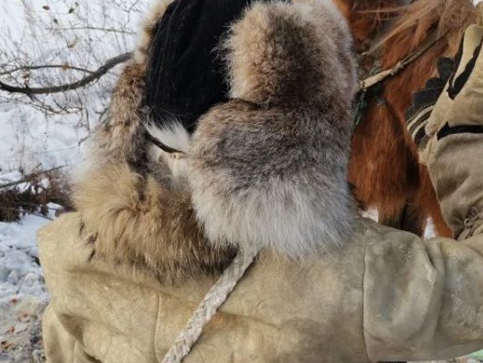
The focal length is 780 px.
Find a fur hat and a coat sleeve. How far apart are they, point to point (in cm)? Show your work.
Fur hat: pixel (255, 128), depth ≈ 97.5 cm
Coat sleeve: pixel (461, 266), depth ≈ 102.6 cm
Gap in the image plane ≈ 31.6 cm
Depth gap = 102.6 − 97.5 = 5.1 cm
Distance = √(gap in the image plane² + depth gap²) = √(31.6² + 5.1²) = 32.0 cm
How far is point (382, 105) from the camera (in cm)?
151.1
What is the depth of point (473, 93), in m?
1.199
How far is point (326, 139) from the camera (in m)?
1.037
